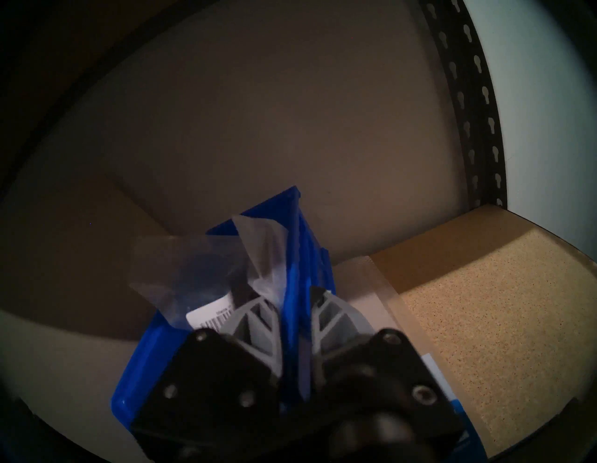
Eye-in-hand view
camera-to-point at (374, 252) distance: 0.34 m
point-to-point distance the point at (447, 176)–the point at (345, 41): 0.22 m
depth of the point at (404, 85): 0.25 m
the point at (374, 252) to the point at (239, 178) dist: 0.22 m
